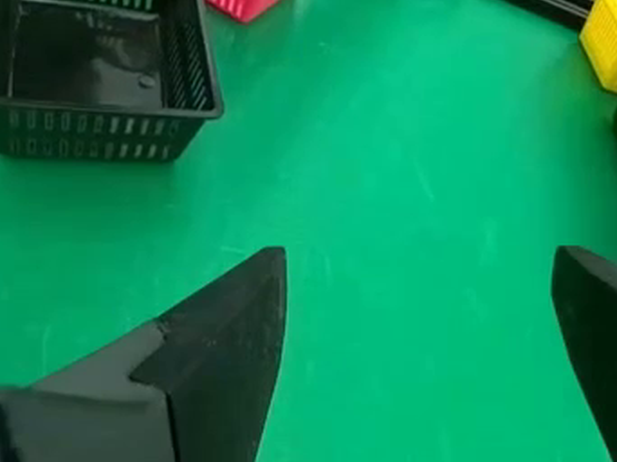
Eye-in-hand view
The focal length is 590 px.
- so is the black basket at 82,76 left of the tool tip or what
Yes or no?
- Yes.
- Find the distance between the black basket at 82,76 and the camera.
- 322 mm.
